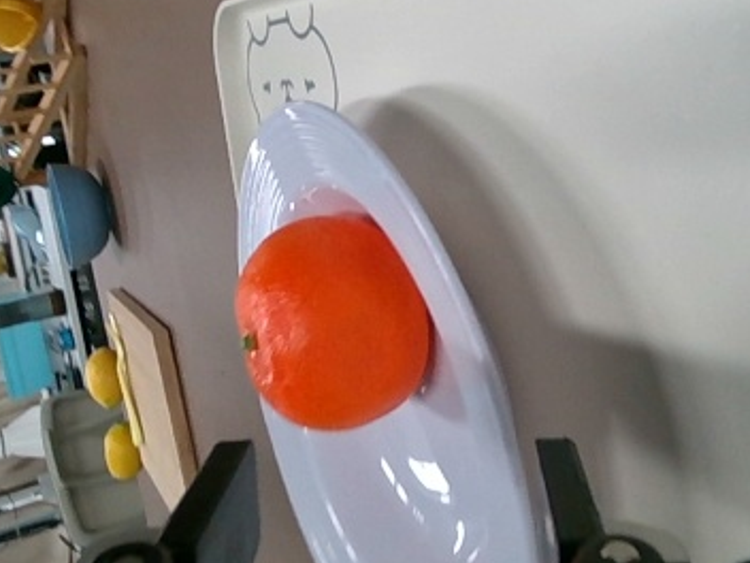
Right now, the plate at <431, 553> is six inches from the gripper tips.
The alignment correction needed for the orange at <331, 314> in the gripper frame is one inch left and zero inches up.
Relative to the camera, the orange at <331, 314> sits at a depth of ten inches.
